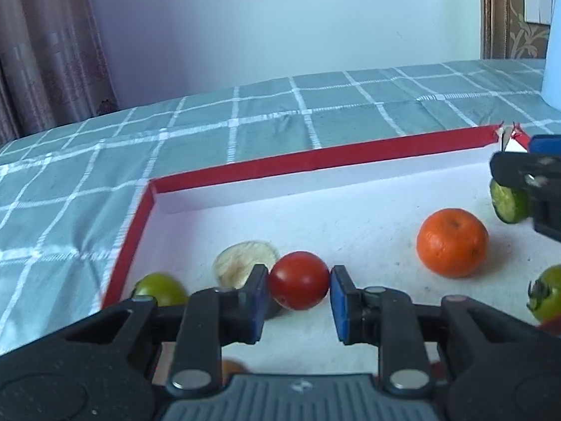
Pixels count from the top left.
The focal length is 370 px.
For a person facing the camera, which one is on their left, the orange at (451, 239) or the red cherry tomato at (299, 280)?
the orange
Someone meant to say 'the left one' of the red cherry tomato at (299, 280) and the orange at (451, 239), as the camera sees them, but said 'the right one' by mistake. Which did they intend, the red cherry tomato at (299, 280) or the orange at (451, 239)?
the red cherry tomato
